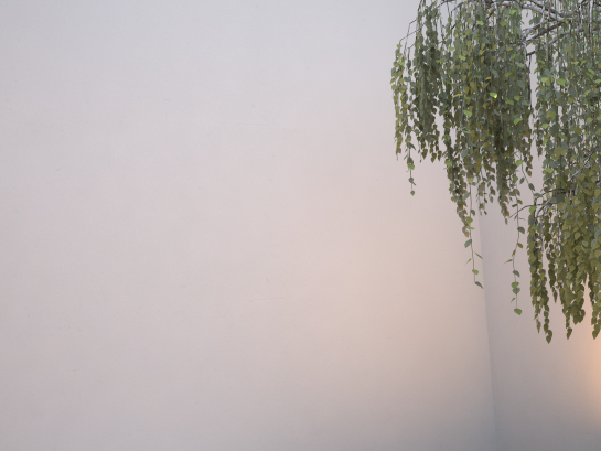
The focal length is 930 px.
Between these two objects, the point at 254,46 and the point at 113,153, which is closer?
the point at 113,153

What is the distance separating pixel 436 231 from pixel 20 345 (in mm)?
2153

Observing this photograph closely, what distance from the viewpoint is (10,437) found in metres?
4.41

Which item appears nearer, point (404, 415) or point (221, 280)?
point (221, 280)

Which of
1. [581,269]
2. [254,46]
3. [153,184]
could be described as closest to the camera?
[581,269]

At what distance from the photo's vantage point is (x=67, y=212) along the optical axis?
4643mm

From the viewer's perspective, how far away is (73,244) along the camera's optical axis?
15.2ft

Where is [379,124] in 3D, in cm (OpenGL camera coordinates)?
(42, 56, -538)

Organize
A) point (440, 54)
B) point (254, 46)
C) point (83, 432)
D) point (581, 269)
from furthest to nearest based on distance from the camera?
point (254, 46)
point (83, 432)
point (440, 54)
point (581, 269)

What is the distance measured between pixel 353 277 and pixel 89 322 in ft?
4.25

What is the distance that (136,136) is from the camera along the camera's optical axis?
482 centimetres

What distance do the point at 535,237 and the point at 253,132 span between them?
239cm

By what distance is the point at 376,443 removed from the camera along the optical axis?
5101 millimetres

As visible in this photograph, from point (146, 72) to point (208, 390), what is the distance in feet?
4.98

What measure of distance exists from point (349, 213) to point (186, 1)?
49.8 inches

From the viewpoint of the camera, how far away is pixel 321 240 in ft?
16.8

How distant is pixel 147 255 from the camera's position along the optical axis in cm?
476

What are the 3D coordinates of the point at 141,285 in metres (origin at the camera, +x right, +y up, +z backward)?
(-0.69, -0.29, -4.72)

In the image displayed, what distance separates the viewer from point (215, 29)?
16.6 ft

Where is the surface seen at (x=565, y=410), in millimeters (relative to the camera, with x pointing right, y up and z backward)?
(1385, -996, -4866)

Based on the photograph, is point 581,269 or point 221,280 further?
point 221,280

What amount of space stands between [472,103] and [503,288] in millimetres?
2495

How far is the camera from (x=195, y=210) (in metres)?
4.88
